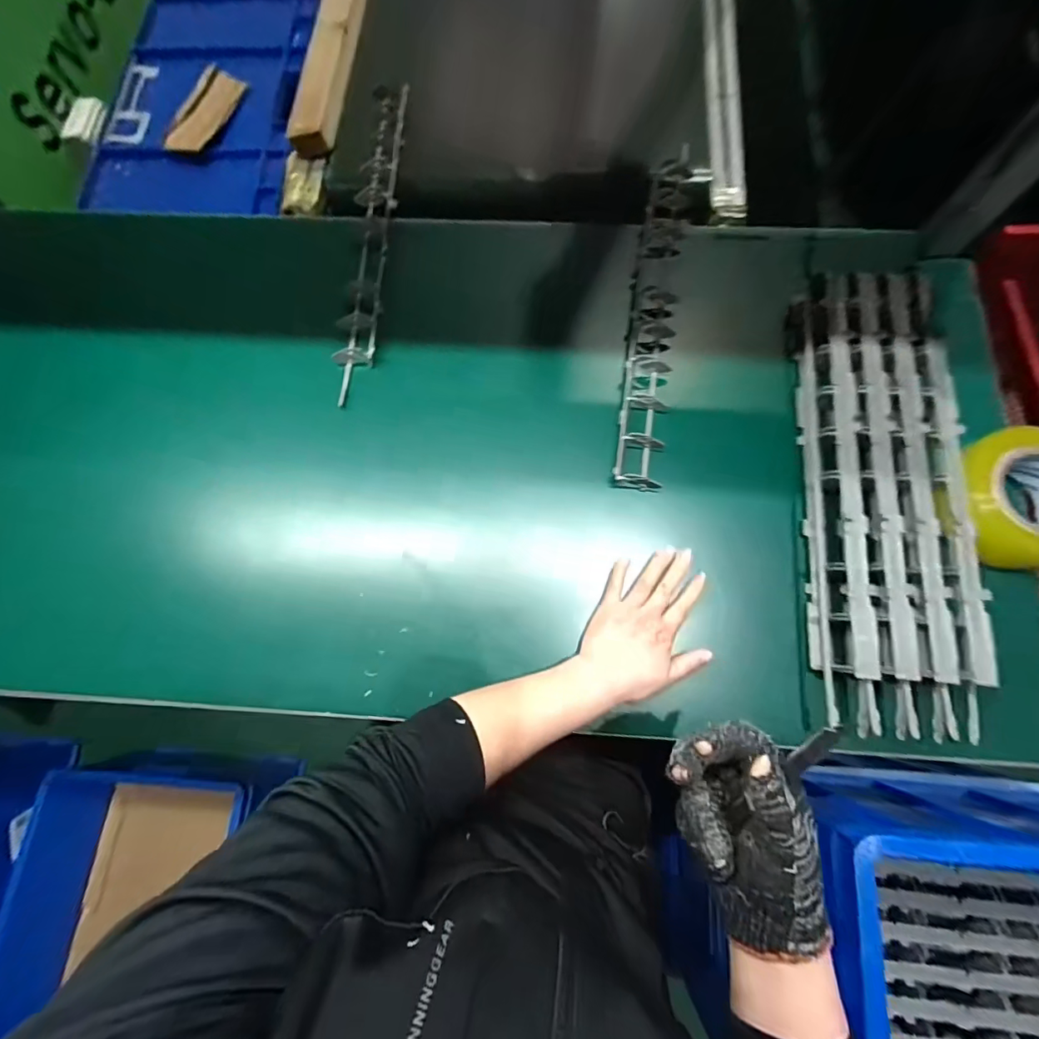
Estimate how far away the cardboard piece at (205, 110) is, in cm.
75.7
